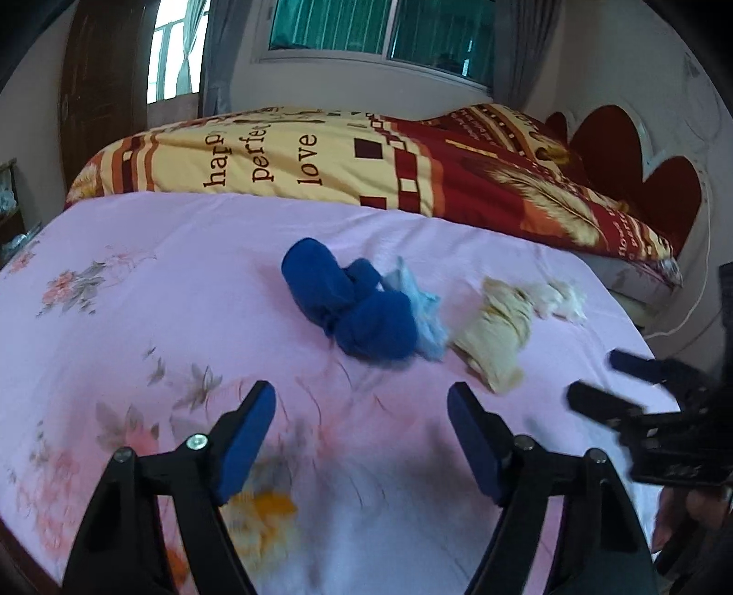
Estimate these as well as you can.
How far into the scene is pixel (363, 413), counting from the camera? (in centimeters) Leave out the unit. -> 16.6
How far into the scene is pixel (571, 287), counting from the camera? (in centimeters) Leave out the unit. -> 26.8
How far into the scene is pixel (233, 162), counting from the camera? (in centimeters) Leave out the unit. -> 41.5
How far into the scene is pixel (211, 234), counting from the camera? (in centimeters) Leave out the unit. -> 29.9
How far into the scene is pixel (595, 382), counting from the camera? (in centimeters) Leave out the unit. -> 20.7
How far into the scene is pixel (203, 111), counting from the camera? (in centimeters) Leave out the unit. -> 132.0
